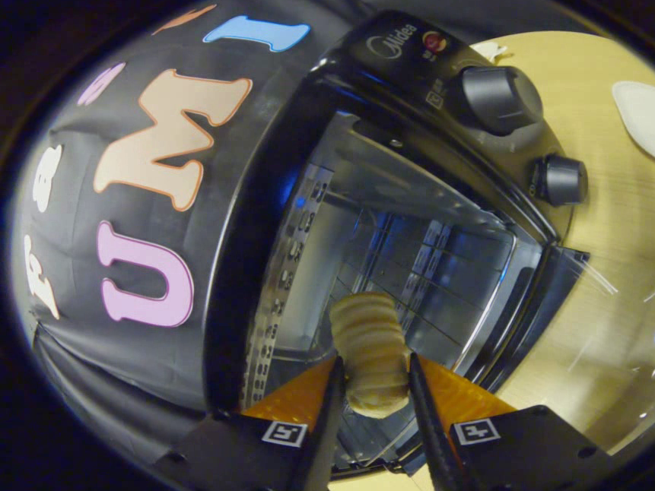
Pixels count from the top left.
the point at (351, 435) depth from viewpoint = 158 millimeters.
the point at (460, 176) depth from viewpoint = 83 millimeters.
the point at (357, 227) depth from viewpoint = 276 millimeters.
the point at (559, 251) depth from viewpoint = 101 millimeters.
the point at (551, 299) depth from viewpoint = 100 millimeters.
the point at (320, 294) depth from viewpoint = 281 millimeters.
